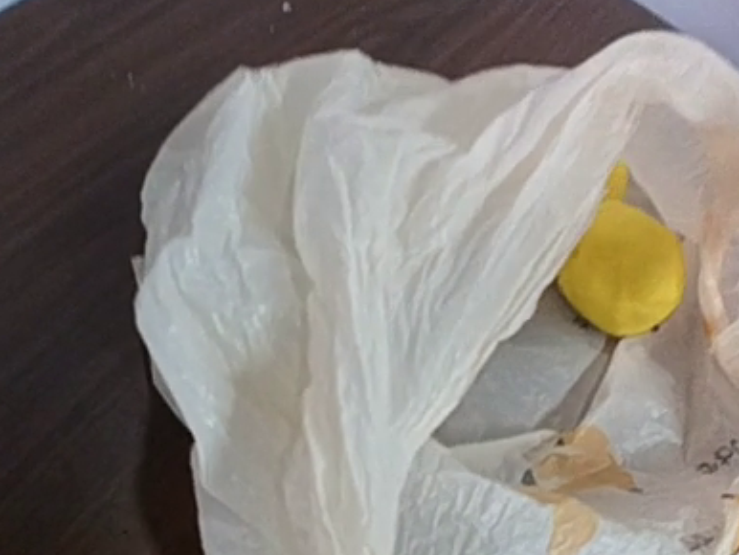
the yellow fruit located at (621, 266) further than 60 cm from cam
no
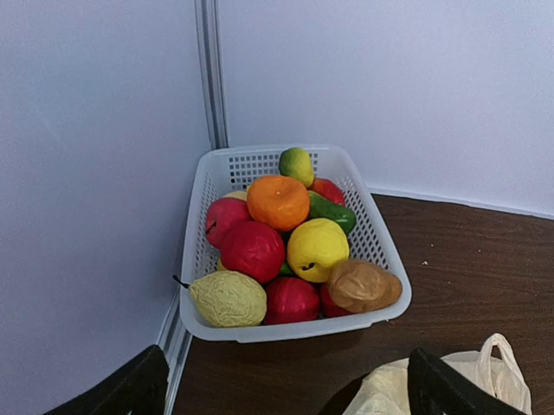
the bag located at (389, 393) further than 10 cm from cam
yes
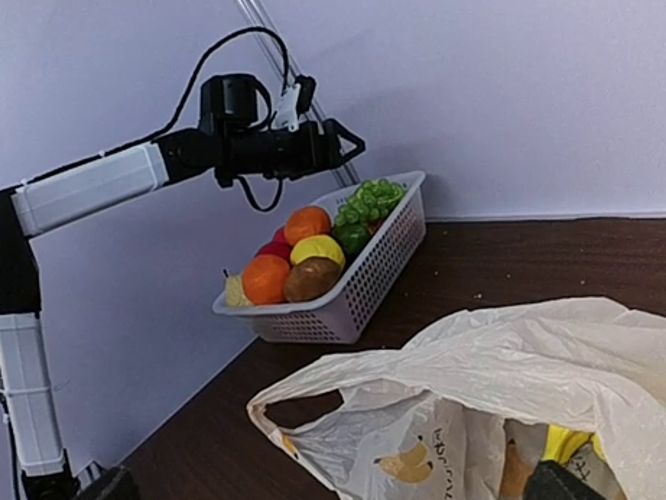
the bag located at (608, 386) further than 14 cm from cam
yes
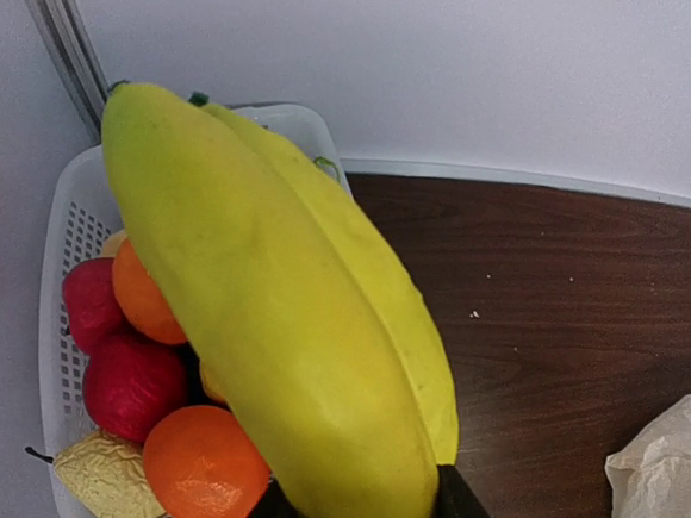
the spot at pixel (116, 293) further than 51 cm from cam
no
